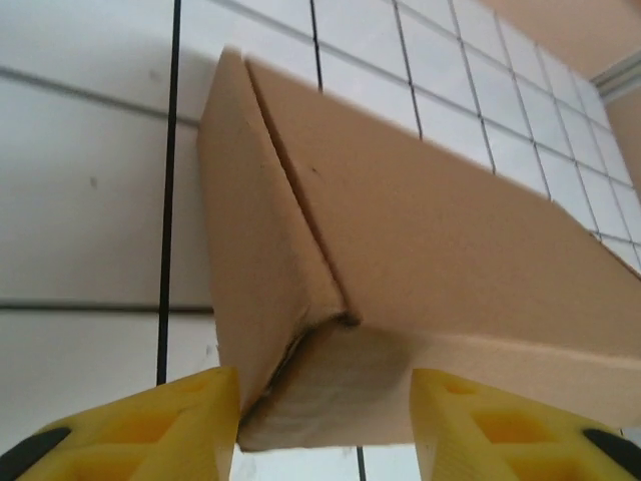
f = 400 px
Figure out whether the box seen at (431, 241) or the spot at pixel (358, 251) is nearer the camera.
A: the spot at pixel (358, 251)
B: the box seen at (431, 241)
A
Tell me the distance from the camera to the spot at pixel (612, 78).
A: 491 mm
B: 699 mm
B
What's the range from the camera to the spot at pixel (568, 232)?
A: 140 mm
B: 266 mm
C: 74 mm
B
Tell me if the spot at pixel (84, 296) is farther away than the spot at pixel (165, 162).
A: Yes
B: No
B
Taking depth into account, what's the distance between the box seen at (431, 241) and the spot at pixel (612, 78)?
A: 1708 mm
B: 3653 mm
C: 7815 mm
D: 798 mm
D
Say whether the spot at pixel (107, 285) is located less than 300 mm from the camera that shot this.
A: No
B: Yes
B
